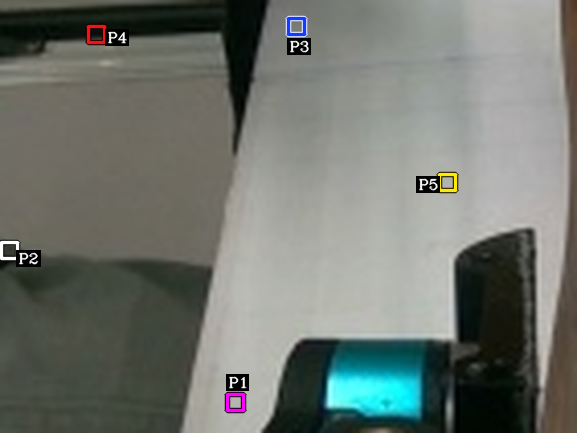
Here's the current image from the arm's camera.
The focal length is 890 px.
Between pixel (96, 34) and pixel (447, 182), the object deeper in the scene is pixel (96, 34).
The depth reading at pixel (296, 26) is 32.9 centimetres.
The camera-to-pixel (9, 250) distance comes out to 40.7 centimetres.
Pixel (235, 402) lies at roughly 22.2 centimetres from the camera.
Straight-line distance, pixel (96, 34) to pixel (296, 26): 128.1 centimetres.
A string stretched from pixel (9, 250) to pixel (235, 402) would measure 21.2 centimetres.
